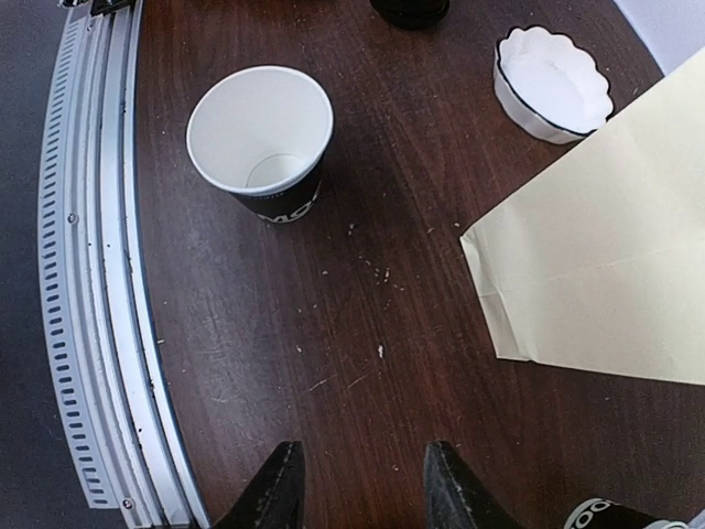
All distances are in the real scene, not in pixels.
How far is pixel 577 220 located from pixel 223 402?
0.278 meters

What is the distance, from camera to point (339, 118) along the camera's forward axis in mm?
326

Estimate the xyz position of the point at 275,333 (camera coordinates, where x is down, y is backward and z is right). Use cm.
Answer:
(5.7, -28.8, -6.5)

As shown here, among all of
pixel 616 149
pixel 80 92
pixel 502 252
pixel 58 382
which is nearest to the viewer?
pixel 616 149

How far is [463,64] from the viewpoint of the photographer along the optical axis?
1.140 feet

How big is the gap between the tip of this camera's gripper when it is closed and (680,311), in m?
0.128

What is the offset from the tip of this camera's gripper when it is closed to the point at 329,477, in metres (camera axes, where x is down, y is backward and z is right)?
(0.120, -0.176, -0.024)

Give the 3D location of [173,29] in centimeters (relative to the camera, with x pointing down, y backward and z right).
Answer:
(-27.0, -34.0, -21.5)

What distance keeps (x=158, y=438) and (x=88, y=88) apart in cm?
37.9

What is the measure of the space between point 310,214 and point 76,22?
1.493ft

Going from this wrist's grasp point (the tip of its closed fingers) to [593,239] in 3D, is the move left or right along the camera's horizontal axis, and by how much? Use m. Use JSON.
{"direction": "right", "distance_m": 0.108}

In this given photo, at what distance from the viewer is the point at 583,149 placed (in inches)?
5.48

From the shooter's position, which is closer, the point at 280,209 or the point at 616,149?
the point at 616,149

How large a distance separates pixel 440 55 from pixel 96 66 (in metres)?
0.397

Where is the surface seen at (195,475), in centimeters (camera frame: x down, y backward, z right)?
(18.1, -26.1, -13.8)

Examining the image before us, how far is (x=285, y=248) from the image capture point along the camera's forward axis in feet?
0.988

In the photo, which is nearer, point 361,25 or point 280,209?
point 280,209

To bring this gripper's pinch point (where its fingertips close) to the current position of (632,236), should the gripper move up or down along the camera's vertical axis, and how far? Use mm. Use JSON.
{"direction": "up", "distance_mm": 65}

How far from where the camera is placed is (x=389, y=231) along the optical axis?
0.309 meters

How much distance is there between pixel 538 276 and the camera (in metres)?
0.203

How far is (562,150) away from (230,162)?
0.317 m

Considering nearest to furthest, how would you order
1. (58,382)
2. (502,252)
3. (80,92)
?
(502,252)
(58,382)
(80,92)

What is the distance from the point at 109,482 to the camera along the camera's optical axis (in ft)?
0.817

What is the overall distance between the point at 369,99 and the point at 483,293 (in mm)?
205

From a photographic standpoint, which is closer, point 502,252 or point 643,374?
point 643,374

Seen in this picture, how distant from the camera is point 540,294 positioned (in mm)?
206

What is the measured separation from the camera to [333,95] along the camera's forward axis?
330 mm
